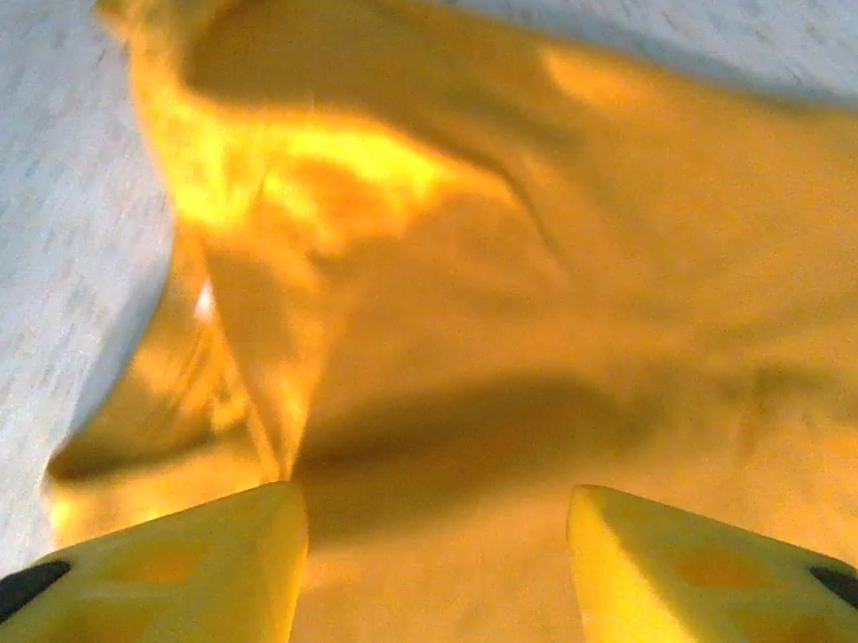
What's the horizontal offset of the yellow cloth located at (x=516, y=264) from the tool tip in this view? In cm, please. right 2.6cm
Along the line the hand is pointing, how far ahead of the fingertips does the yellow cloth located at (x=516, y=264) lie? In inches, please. 3.7in
